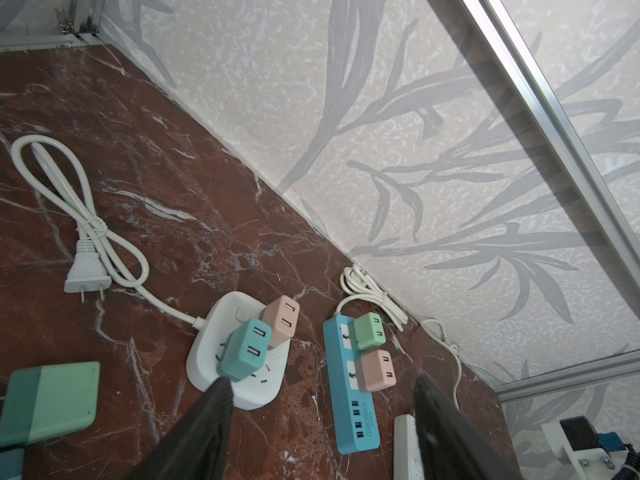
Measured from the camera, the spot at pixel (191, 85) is 473 mm away.
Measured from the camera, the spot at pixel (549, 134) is 381 mm away.
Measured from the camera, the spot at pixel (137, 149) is 358 mm away.
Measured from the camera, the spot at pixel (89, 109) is 340 mm away.
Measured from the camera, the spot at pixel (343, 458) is 333 mm away.
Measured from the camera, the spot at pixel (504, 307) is 618 mm away.
